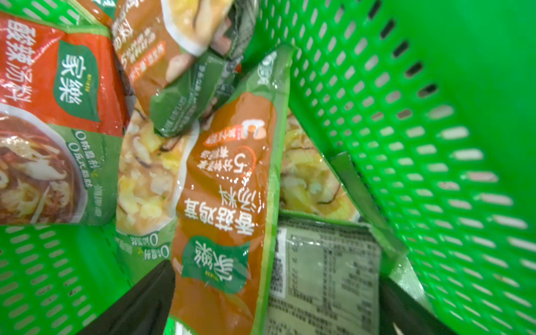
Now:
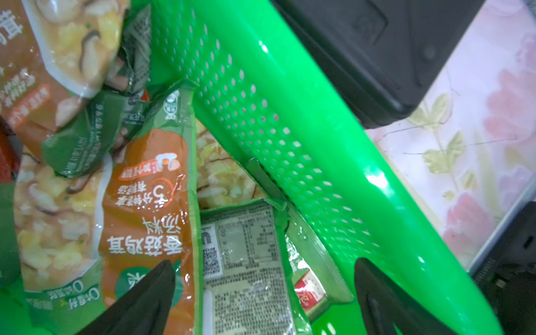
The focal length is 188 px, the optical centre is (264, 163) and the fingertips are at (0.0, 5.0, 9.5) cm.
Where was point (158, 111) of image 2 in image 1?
[250, 76]
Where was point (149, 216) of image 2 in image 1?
[226, 186]
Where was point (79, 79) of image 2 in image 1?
[191, 36]
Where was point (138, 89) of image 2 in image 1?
[237, 55]
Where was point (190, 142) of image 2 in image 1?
[280, 110]
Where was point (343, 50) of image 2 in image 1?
out of view
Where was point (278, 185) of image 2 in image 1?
[371, 191]
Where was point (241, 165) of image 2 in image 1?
[325, 159]
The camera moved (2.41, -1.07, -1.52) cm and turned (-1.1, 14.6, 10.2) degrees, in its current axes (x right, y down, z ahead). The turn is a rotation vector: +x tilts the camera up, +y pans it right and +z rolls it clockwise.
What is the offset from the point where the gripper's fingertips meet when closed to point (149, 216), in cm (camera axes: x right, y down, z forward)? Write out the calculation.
Match in image 1: (226, 186)
Lens distortion: small
Corrected for the turn = (226, 186) rotated by (1.1, -14.6, -10.2) degrees = (178, 196)
Disparity in x = 178 − 149 = 29 px
Pixels from centre = 178 − 264 = -86 px
Depth = (focal length × move right − pixels from centre × move ahead) ÷ disparity = (188 × 2.41 − (-86) × (-1.52)) ÷ 29 = (453.08 − 130.72) ÷ 29 = 322.36 ÷ 29 = 11.1 cm
Right of the camera = (x − centre x) × depth ÷ focal length = (149 − 264) × 11.1 ÷ 188 = -6.8 cm
Down from the camera = (y − centre y) × depth ÷ focal length = (216 − 163) × 11.1 ÷ 188 = 3.1 cm
From the fingertips = (right, down, depth) − fingertips = (-6.8, 3.1, 11.1) − (0.0, 5.0, 9.5) = (-6.8, -1.9, 1.6) cm
Is that point where the fingertips would close? no
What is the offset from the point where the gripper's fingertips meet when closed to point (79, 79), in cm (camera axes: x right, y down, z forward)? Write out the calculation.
Match in image 1: (191, 36)
Lens distortion: small
Corrected for the turn = (191, 36) rotated by (1.1, -14.6, -10.2) degrees = (99, 31)
Disparity in y = 31 − 79 = -48 px
Pixels from centre = 31 − 163 = -132 px
Depth = (focal length × move down − pixels from centre × move ahead) ÷ disparity = (188 × (-1.07) − (-132) × (-1.52)) ÷ (-48) = (-201.16 − 200.64) ÷ (-48) = -401.8 ÷ (-48) = 8.4 cm
Right of the camera ≈ -8.3 cm
Down from the camera ≈ -3.5 cm
From the fingertips = (right, down, depth) − fingertips = (-8.3, -3.5, 8.4) − (0.0, 5.0, 9.5) = (-8.3, -8.5, -1.1) cm
Is that point where the fingertips would close? no
